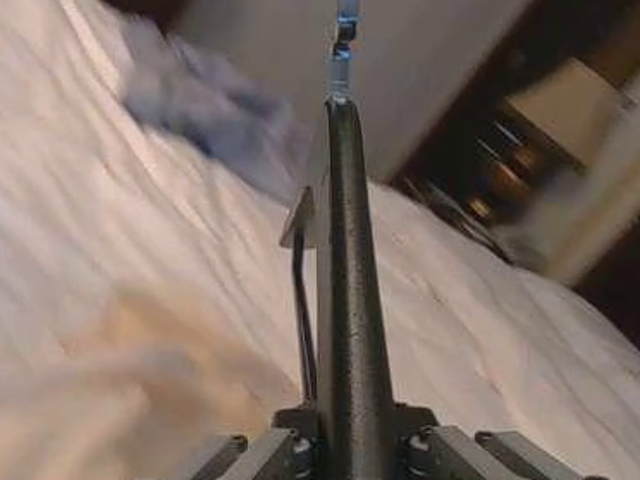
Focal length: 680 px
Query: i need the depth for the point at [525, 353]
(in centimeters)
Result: Looks like 124.2 cm.
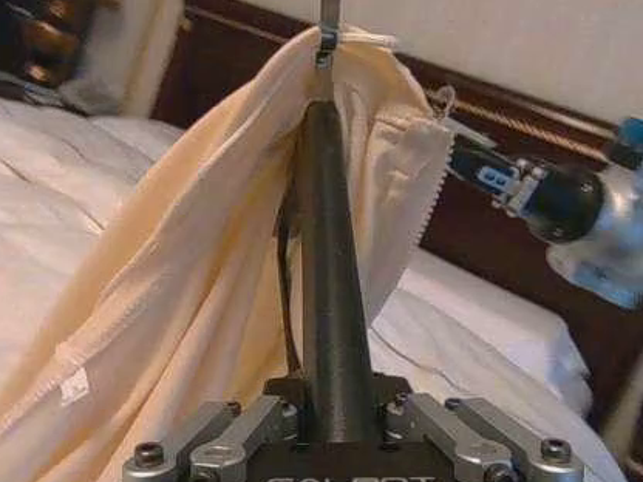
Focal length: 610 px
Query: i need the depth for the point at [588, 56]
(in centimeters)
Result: Looks like 170.9 cm.
